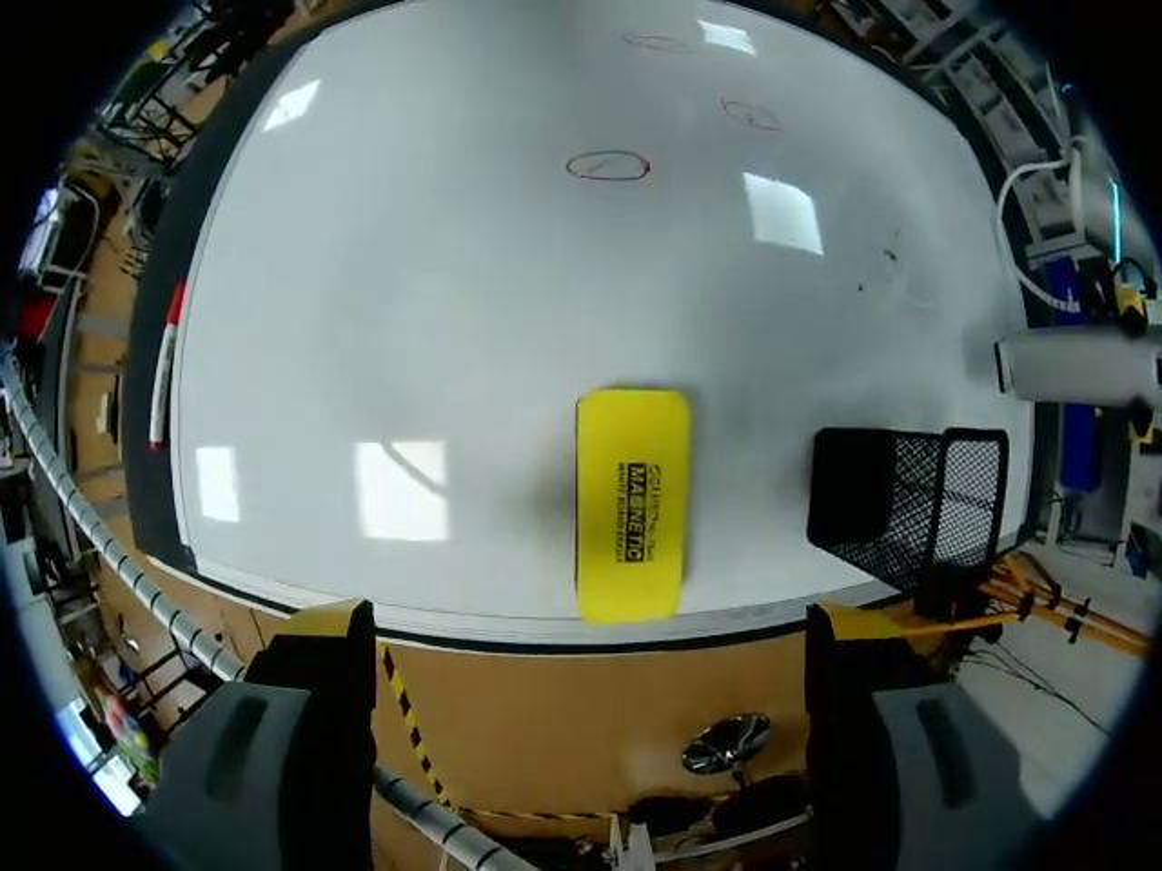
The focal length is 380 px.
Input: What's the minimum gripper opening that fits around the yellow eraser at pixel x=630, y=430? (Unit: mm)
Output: Roughly 48 mm.
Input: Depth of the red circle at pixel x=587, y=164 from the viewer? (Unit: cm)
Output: It's about 17.9 cm away.
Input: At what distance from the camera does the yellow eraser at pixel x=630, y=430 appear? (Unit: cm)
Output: About 16.4 cm from the camera.
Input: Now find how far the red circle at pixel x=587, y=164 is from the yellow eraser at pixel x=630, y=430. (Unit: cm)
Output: Around 15.8 cm.
